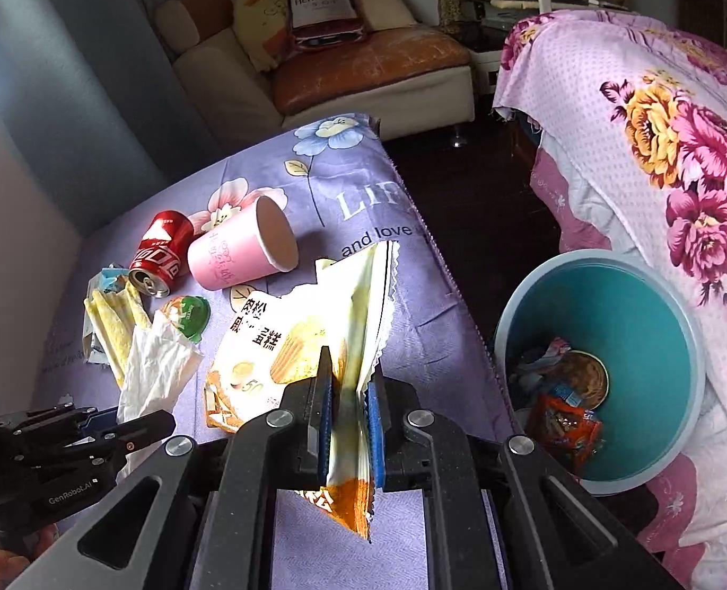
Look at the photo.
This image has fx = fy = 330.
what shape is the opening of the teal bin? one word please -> round
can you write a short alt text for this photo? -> a black gripper holds a snack wrapper over a purple cloth with other litter on it, next to a teal trash bin.
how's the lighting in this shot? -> natural light, with some shadowy areas
Could you work out the distance between the sofa seen at (370, 72) and the spot at pixel (595, 108)? [meters] No need to be exact. Number only. -> 0.70
